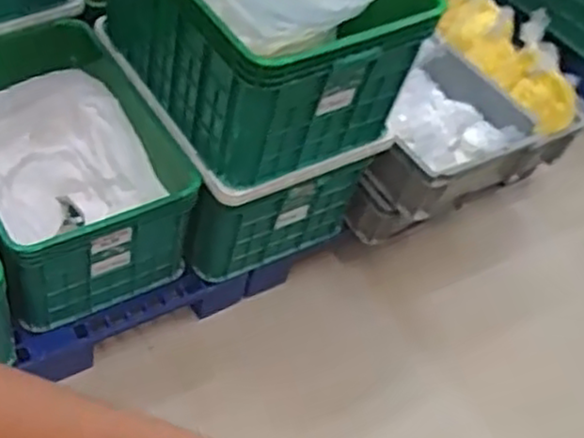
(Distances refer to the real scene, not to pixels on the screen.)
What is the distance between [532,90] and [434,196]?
21.58 inches

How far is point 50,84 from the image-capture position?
167.6 centimetres

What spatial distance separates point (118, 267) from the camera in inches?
56.69

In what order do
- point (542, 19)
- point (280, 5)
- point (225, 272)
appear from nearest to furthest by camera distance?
point (280, 5), point (225, 272), point (542, 19)

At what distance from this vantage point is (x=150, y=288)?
1.58m

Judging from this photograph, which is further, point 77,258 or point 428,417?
point 428,417

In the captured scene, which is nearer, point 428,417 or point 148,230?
point 148,230

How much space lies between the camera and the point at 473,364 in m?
1.92

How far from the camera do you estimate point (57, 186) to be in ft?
5.10

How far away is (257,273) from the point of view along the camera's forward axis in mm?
1730

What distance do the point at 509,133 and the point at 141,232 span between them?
88.1cm

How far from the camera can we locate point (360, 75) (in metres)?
1.40

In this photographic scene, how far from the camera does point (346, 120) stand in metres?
1.48

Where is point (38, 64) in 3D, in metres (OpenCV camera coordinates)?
(-0.640, -0.393, 1.709)

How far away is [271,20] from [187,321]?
30.44 inches

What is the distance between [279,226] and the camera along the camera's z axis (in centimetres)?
166.0

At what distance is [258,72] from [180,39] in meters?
0.27

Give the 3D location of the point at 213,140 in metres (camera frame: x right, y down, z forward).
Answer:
(-0.159, -0.151, 1.374)

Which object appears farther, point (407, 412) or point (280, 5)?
point (407, 412)

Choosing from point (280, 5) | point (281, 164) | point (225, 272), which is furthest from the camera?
point (225, 272)

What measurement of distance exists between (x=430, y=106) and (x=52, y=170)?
93.8 cm

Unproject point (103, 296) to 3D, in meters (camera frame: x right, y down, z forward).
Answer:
(-0.422, 0.172, 1.508)

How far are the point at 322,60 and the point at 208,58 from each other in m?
0.21
